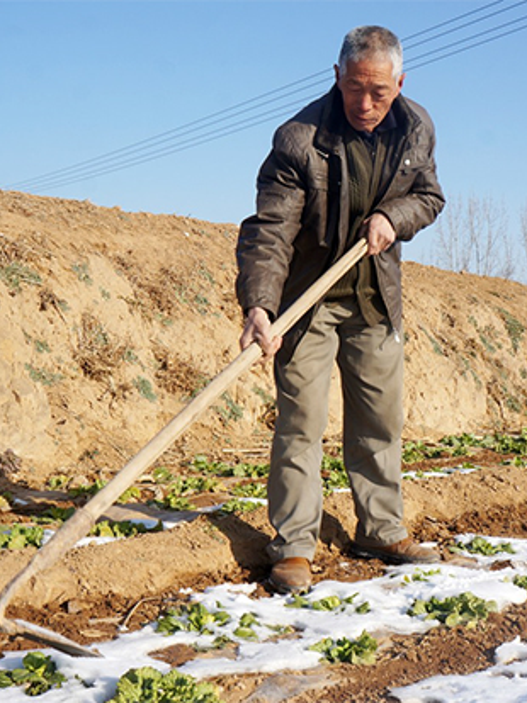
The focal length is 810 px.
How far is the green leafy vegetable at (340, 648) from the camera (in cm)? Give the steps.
Endpoints: (311, 650), (376, 639)
True size ≈ 24.0 cm
Size in pixels = √((376 − 311)² + (650 − 639)²) = 66 px
Depth = focal length × true size ÷ size in pixels = 810 × 24.0 ÷ 66 = 294.5 cm
